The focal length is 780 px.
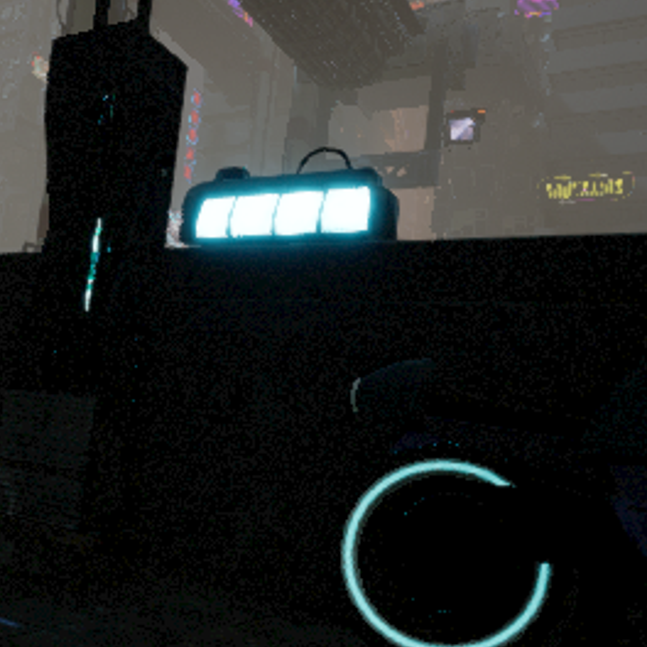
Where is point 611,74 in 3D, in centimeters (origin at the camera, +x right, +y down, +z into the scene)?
(1746, -1581, 5663)

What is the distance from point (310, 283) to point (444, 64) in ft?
115

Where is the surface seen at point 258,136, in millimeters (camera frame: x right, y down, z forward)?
(-5134, -13440, 57433)

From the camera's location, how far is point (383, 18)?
31.8 metres

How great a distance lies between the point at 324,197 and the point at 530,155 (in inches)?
2300

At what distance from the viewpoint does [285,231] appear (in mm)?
4590

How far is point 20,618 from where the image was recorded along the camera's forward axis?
120 inches

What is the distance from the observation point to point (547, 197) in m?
56.1

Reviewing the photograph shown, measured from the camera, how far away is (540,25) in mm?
61787

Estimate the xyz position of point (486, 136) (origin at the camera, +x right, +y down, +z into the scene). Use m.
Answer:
(10.66, -13.15, 60.27)

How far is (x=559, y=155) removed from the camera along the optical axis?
2225 inches

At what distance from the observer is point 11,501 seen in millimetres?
3936

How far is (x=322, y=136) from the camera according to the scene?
39.1 metres

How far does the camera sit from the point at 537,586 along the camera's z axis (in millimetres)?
3047
